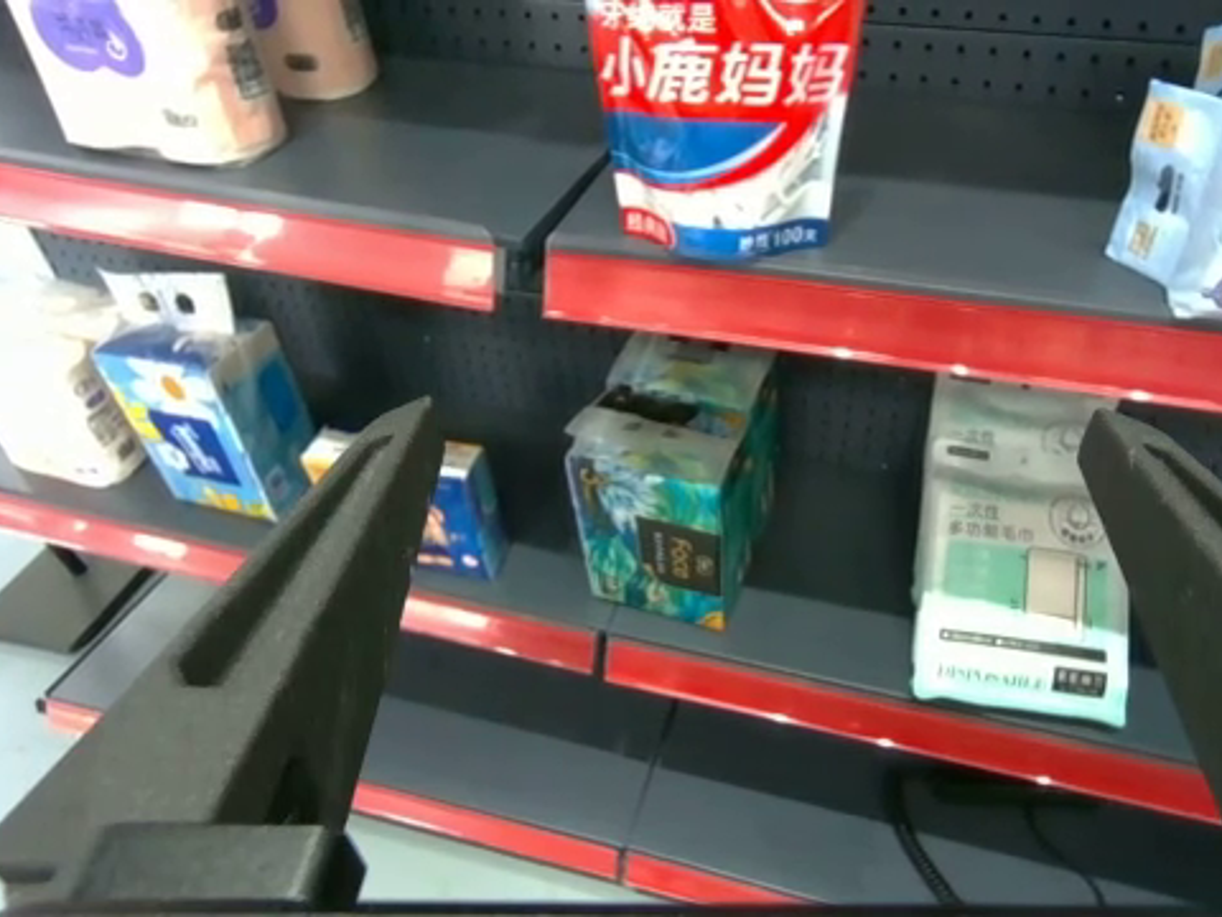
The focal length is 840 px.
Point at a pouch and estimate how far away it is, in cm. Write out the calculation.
Location: (726, 128)
Opposite edges: (607, 129), (843, 129)
Span in pixels = 843 − 607 = 236 px
True span ≈ 13.1 cm
Depth = focal length × true span / span in pixels = 840 × 13.1 / 236 = 46.6 cm
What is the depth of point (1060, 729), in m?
0.693
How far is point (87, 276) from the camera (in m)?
0.943
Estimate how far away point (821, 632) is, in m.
0.759
